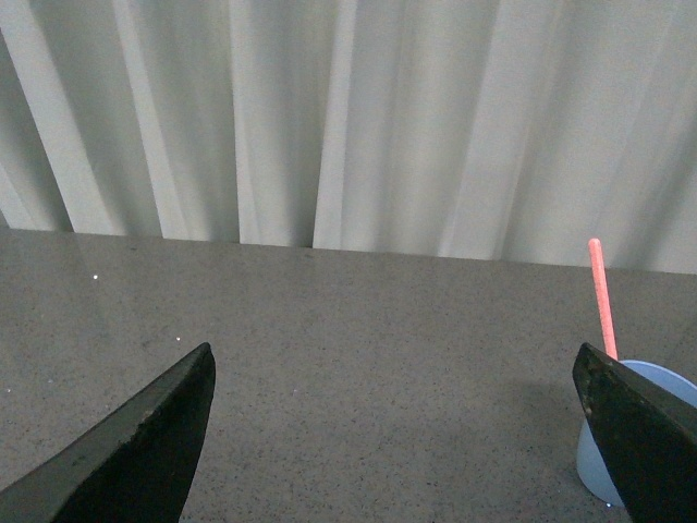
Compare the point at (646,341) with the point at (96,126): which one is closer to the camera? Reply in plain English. Should be the point at (646,341).
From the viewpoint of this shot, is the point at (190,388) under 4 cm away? No
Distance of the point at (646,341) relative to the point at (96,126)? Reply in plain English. Around 80.6 cm.
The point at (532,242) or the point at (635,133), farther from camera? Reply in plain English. The point at (532,242) is further.
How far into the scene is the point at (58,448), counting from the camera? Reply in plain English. Around 38.5 cm.
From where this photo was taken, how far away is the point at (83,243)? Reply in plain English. 71.8 cm from the camera.
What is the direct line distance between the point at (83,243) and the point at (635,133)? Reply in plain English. Somewhere around 83.7 cm.
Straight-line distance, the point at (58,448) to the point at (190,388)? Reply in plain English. Just about 40.1 cm.
